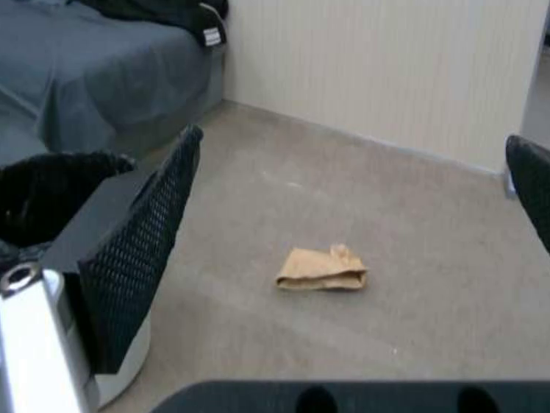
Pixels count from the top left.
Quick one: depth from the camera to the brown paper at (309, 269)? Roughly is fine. 82 centimeters
